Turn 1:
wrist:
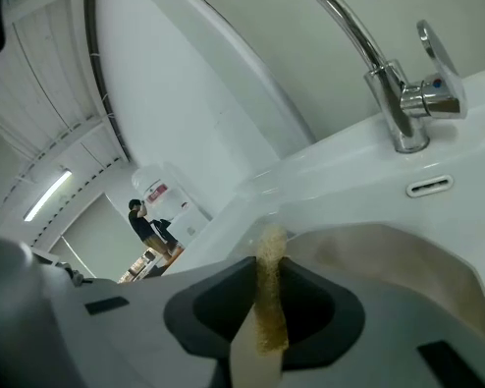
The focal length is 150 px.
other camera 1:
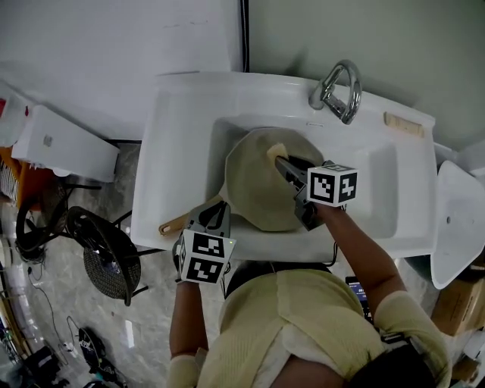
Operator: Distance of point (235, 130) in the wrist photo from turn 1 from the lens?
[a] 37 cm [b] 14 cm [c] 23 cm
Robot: a
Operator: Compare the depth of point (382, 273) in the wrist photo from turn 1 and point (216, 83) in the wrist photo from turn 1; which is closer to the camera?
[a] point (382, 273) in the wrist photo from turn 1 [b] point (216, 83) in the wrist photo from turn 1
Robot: a
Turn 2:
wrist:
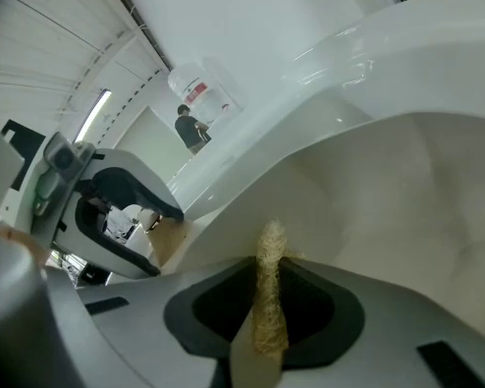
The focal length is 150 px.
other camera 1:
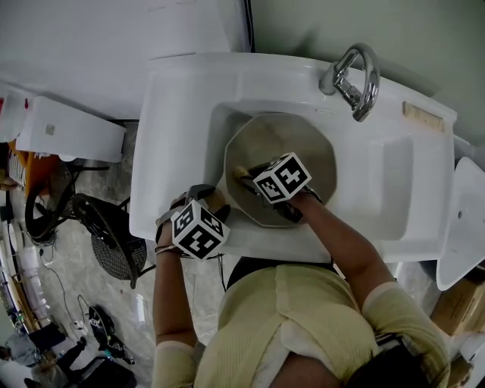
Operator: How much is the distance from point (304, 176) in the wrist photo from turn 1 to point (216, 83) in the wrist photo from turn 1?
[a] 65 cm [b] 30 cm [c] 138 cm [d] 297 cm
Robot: b
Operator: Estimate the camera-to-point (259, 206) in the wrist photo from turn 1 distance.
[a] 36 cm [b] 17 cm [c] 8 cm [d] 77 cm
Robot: a
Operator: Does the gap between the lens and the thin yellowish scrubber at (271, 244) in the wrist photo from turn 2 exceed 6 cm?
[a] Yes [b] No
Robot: a
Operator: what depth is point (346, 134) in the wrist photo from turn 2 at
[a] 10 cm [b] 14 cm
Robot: a
